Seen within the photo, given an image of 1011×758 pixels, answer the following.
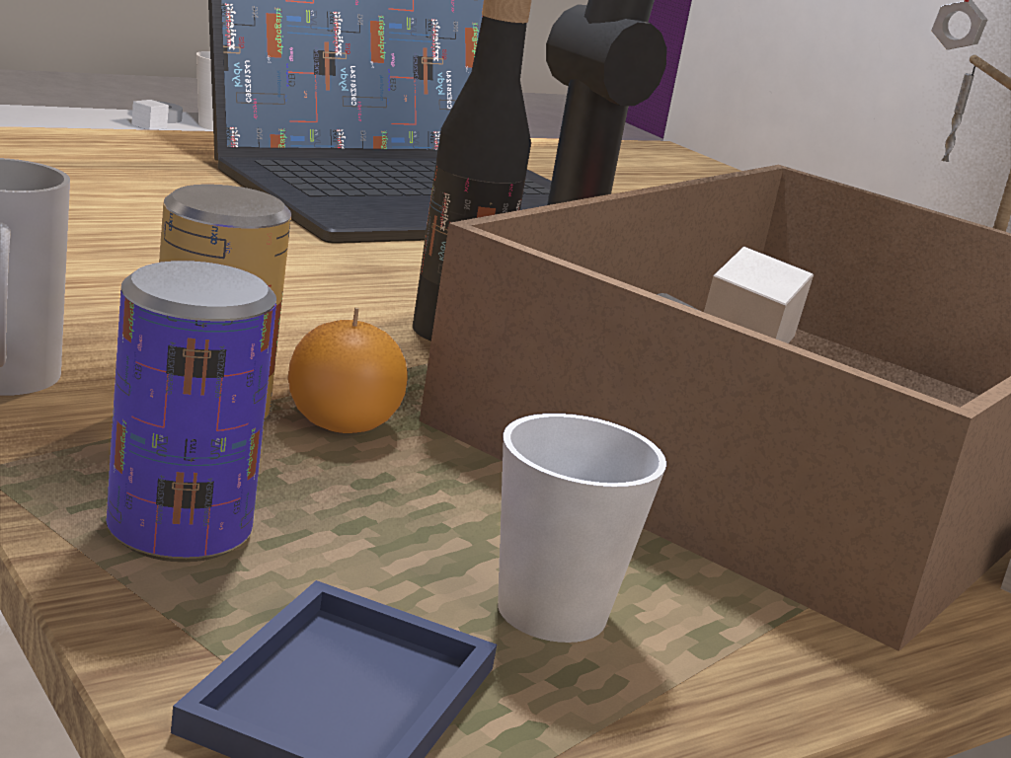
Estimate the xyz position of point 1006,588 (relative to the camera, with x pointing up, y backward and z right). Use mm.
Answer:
(-110, -724, 262)

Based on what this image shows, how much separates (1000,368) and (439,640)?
572 millimetres

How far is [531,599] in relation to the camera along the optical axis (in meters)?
0.600

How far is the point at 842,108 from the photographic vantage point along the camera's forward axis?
1499mm

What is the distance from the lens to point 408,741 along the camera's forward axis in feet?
1.657

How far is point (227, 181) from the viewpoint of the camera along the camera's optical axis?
4.009 ft

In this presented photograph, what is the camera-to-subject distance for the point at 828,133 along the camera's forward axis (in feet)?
4.978

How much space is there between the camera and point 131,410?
0.593 metres

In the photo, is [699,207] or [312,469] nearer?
[312,469]

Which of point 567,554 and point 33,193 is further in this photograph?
point 33,193

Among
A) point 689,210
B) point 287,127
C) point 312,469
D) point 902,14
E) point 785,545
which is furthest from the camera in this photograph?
point 902,14

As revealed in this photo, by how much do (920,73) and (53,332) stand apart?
38.56 inches

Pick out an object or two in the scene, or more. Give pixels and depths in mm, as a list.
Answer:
- tray (336, 683): 547 mm
- nut (943, 22): 1013 mm

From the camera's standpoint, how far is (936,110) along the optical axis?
139.9cm

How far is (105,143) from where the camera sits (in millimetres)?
1273

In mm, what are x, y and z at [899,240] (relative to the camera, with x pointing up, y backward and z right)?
(102, -1014, 289)

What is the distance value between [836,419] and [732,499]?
0.238 ft

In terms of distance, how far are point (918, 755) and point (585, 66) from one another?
609mm
